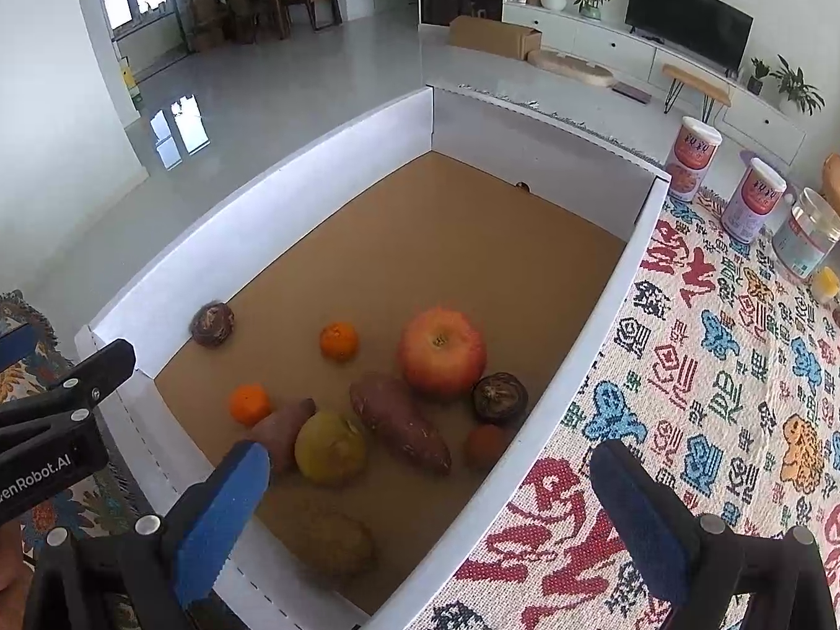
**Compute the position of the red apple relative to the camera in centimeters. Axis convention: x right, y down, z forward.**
(0.9, 1.5, 25.8)

